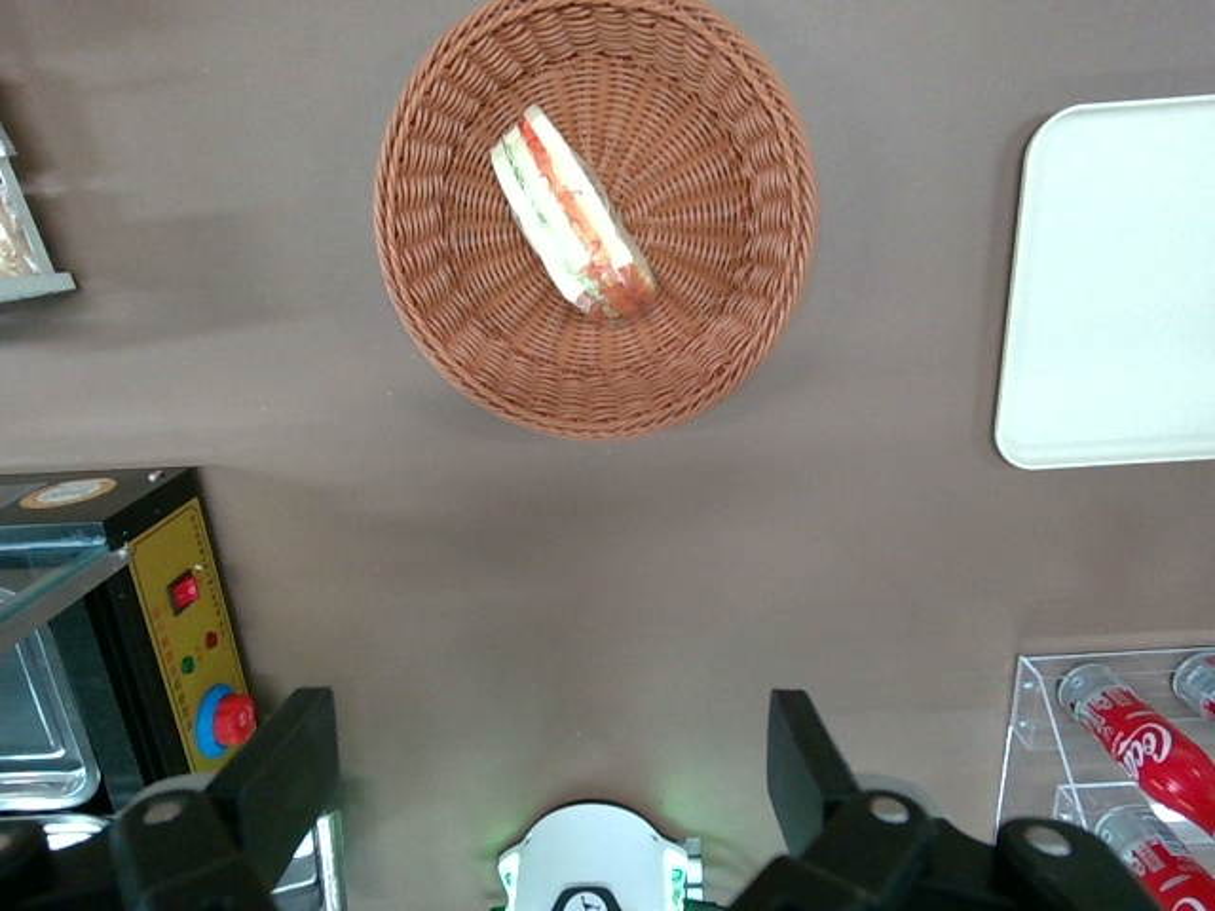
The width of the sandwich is 2.2 inches.
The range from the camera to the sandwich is 17.7 inches.
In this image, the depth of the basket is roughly 20.7 inches.
